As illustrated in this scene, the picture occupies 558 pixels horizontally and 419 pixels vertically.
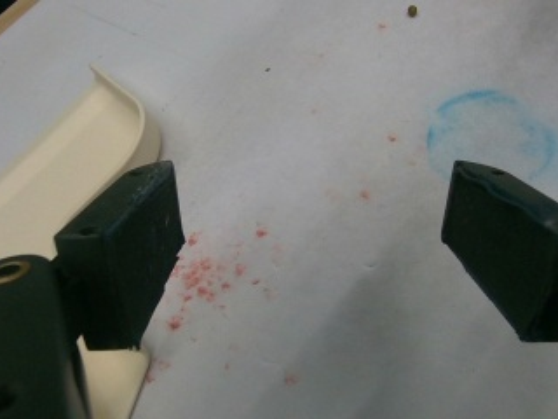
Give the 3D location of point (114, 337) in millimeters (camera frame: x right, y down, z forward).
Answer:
(-34, 27, 80)

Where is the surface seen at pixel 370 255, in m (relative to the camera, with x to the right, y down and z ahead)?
(0.035, 0.017, 0.141)

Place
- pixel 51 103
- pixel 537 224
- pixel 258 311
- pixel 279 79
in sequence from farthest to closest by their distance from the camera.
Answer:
pixel 51 103 → pixel 279 79 → pixel 258 311 → pixel 537 224

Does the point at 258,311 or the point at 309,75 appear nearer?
the point at 258,311

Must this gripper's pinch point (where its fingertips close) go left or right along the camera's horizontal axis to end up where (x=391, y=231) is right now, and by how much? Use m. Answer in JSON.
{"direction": "right", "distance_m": 0.034}

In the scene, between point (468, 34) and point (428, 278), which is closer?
point (428, 278)

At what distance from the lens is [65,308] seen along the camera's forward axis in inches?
2.76

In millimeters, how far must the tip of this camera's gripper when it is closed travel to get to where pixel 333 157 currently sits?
64

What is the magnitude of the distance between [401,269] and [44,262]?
4.29 inches

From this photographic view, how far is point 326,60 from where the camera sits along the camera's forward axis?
0.195m

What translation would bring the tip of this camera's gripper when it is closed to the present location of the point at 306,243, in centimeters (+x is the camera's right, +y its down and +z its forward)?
(0.2, 1.8, 4.5)

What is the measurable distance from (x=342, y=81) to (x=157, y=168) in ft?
0.380

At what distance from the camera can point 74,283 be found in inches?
2.99

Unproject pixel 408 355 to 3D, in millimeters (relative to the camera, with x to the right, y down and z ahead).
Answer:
(43, 48, 122)

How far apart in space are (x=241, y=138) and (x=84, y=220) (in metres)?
0.118

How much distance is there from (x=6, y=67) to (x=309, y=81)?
0.863 feet

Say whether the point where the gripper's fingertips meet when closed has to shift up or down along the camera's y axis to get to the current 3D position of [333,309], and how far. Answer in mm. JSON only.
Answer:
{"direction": "down", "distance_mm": 41}

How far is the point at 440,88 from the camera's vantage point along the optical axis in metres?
0.165

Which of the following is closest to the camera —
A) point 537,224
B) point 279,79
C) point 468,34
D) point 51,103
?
point 537,224

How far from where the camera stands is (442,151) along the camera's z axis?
0.496 ft

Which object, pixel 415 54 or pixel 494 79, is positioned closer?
pixel 494 79

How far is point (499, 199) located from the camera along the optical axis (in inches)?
3.15

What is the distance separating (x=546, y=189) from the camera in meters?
0.131

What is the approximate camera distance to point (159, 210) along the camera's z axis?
0.098 m

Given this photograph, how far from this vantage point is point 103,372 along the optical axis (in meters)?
0.149

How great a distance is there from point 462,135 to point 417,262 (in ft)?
0.190

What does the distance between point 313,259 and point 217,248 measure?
0.043 metres
